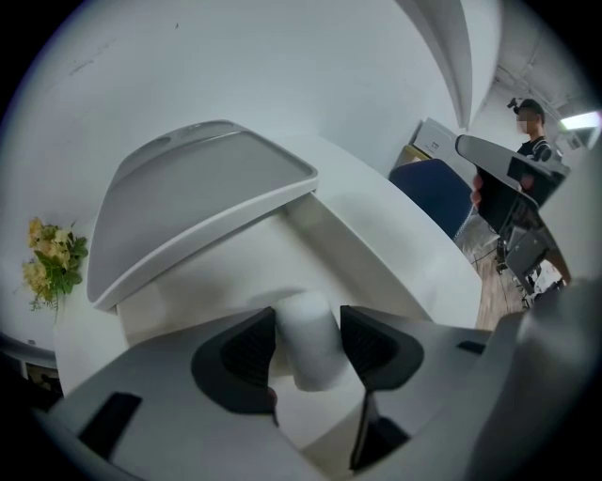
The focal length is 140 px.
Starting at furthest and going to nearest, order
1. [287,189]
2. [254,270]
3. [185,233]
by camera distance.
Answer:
[254,270], [287,189], [185,233]

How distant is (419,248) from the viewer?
0.193 meters

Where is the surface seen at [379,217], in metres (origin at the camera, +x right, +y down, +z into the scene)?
(0.125, -0.038, 0.213)

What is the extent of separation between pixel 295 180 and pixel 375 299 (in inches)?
5.15

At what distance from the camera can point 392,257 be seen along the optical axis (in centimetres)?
17.4

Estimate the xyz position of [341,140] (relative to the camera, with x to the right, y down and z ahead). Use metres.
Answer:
(0.151, -0.385, 0.469)

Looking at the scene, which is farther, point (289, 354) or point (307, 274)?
point (307, 274)

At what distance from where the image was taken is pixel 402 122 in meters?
0.556

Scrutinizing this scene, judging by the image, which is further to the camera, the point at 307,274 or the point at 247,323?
the point at 307,274

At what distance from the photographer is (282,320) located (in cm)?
8.5

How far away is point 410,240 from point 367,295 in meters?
0.141

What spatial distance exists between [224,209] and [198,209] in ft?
0.062

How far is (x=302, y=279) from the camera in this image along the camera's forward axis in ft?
0.428

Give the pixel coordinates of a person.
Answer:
(531,142)

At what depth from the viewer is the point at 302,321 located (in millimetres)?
84

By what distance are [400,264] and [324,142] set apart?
37.7 centimetres

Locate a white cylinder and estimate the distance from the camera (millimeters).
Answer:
(308, 343), 78 millimeters

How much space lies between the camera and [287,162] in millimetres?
125

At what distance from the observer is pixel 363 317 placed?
0.232ft
